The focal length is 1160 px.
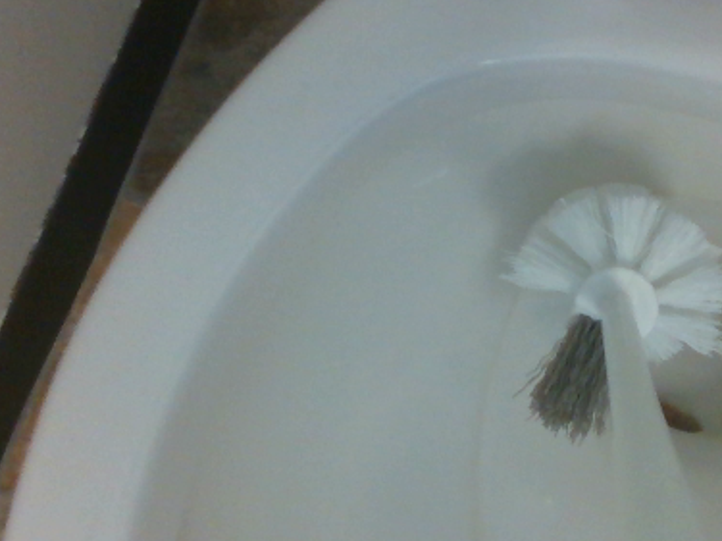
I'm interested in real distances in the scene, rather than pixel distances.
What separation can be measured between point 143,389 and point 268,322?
5.5 cm

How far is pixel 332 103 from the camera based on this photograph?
371 mm

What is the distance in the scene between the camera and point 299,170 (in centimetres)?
37.3

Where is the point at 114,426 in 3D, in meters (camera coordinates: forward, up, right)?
(0.377, -0.049, -0.077)

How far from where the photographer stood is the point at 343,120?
0.37m

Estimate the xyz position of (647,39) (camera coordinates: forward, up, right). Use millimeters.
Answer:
(346, 69, 86)

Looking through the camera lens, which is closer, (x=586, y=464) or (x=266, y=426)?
(x=266, y=426)

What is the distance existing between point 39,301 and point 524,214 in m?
0.41

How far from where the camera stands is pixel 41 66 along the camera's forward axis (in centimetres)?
68.8

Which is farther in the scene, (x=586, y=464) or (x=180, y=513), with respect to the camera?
(x=586, y=464)

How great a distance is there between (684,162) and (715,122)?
2.24 inches

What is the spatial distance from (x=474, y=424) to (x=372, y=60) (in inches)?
8.02

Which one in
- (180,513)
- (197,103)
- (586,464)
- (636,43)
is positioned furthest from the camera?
(197,103)

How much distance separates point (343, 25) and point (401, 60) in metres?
0.02

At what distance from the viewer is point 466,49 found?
0.36 metres

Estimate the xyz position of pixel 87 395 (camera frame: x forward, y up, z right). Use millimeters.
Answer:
(380, -40, -86)

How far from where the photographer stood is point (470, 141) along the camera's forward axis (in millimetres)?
418

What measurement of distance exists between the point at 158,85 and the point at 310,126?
18.81 inches

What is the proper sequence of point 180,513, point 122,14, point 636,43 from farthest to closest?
point 122,14, point 180,513, point 636,43

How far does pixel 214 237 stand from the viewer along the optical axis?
1.236 feet

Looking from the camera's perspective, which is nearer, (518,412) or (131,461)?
(131,461)

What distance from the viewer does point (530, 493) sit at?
51.8 cm

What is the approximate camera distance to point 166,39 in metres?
0.82
